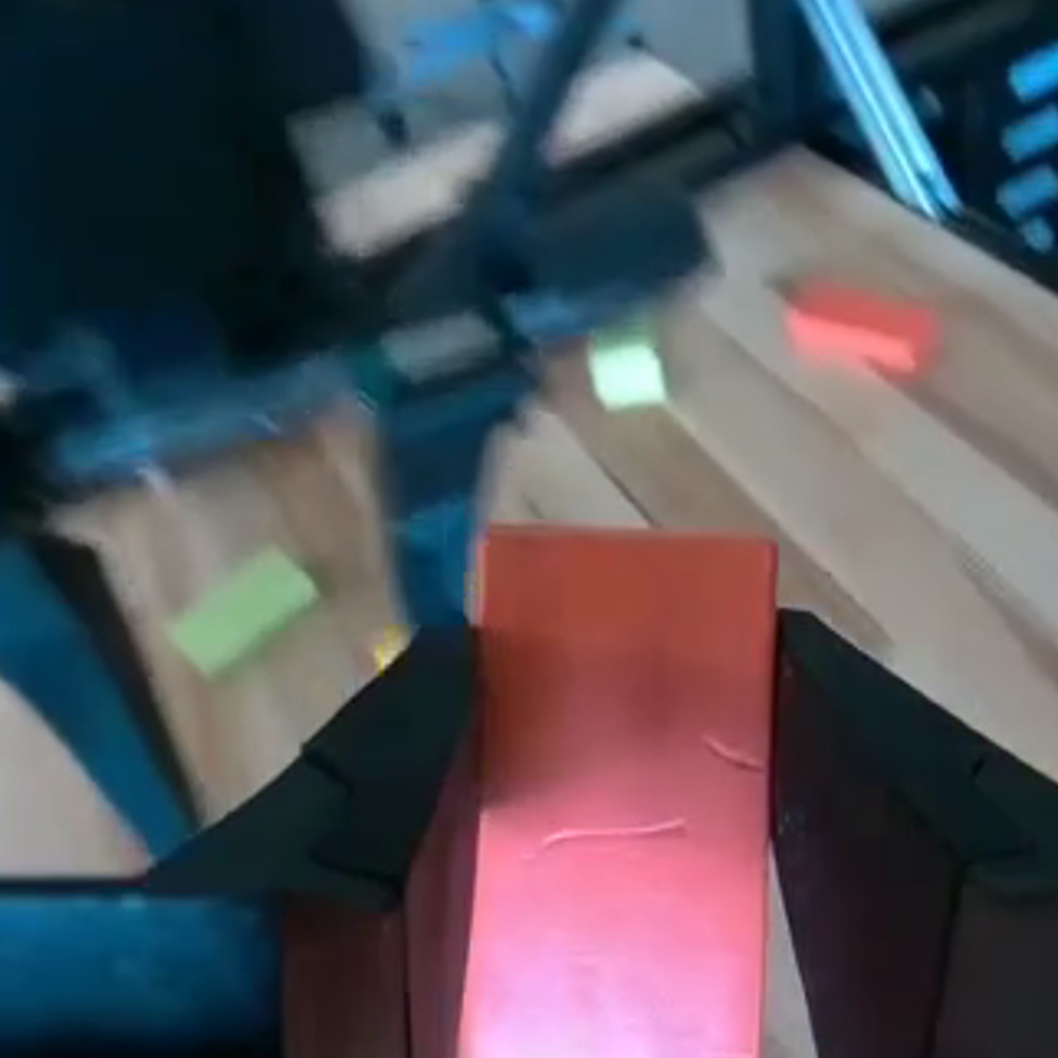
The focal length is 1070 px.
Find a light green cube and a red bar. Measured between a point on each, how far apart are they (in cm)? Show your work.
Light green cube: at (264, 596), depth ≈ 46.8 cm
Red bar: at (616, 961), depth ≈ 10.1 cm
Difference across the image ≈ 12.3 cm
Depth difference = 46.8 − 10.1 = 36.7 cm
Distance = √(difference across the image² + depth difference²) = √(12.3² + 36.7²) = 38.7 cm
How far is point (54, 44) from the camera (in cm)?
11.2
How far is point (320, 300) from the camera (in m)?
0.18
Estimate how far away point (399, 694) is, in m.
0.09
